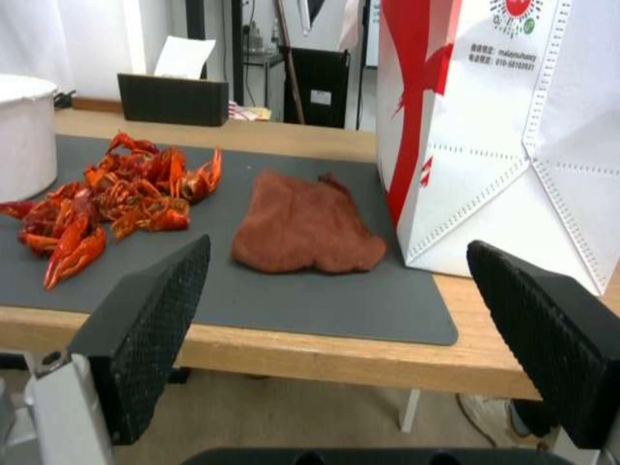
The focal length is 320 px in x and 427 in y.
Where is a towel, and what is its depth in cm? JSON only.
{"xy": [307, 223], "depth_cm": 34.7}
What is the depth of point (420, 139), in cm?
30.2
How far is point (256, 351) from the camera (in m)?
0.236
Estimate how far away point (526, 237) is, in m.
0.308
